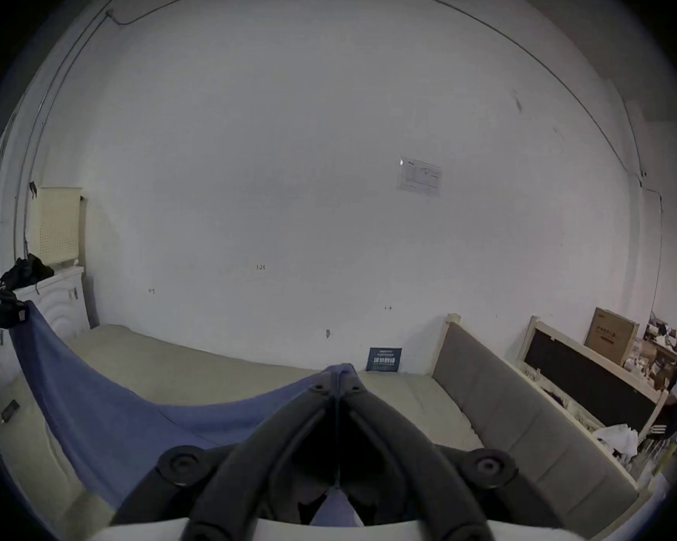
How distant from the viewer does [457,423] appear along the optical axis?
24.70 inches

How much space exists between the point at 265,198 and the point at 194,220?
361 millimetres

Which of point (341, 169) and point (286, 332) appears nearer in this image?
point (341, 169)

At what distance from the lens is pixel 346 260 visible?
978 millimetres

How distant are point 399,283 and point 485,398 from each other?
0.633 metres

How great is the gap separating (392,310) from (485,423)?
0.663 metres

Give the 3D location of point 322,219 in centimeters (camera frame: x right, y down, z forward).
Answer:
(-6.9, -22.2, 93.6)

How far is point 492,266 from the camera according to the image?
1056mm

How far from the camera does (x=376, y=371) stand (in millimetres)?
1067

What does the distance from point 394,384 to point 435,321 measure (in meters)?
0.397

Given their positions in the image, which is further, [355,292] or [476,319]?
[476,319]

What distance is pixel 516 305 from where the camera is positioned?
1.130m

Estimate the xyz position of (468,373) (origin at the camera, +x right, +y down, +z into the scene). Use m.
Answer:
(0.537, 0.423, 0.744)

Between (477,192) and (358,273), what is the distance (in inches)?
30.51

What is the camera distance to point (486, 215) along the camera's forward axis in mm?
1002

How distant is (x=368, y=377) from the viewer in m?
1.003

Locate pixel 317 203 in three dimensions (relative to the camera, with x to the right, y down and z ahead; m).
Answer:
(-0.089, -0.287, 0.922)

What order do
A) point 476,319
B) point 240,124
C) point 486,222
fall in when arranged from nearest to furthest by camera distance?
point 240,124, point 486,222, point 476,319

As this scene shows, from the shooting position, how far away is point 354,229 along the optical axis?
956 mm

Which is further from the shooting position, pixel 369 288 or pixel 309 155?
pixel 369 288

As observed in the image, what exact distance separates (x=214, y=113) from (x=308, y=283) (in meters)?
0.968

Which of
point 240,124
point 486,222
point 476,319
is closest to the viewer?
point 240,124

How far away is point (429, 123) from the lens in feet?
2.919
